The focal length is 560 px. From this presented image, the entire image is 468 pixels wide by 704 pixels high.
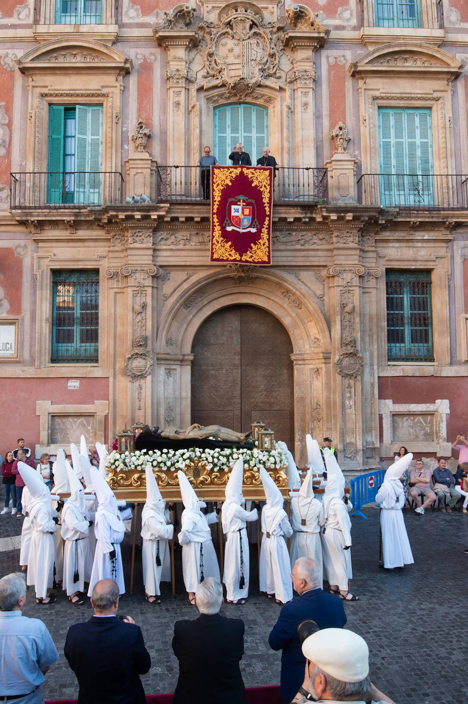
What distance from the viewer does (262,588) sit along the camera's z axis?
7.58 metres

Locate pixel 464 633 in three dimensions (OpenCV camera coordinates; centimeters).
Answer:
(259, 318, 630)

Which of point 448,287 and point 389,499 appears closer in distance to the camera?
point 389,499

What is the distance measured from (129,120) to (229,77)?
2.97m

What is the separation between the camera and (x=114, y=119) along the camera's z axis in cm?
1488

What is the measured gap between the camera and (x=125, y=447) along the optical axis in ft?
28.9

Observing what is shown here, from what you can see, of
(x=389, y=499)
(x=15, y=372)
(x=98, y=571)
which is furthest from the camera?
(x=15, y=372)

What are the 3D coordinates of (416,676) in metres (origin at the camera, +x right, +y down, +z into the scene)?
(1.76, 3.12, 5.38)

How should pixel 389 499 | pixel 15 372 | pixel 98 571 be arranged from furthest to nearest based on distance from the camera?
pixel 15 372
pixel 389 499
pixel 98 571

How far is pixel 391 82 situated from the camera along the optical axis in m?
15.4

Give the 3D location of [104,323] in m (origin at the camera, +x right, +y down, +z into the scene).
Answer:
(-3.31, -0.74, 14.31)

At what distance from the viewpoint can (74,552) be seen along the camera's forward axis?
24.7ft

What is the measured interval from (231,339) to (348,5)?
987cm

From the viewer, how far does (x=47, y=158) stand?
49.5ft

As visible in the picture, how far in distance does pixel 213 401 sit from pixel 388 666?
31.9 feet

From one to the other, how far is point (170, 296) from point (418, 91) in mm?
8929

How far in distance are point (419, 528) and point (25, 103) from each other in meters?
14.3

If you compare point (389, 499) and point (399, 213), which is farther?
point (399, 213)

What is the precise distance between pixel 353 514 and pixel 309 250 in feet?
21.4

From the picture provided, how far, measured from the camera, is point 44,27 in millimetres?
14969

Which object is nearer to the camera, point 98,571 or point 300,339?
point 98,571

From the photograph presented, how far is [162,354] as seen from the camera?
14000 mm

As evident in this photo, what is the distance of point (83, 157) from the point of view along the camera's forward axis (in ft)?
49.9
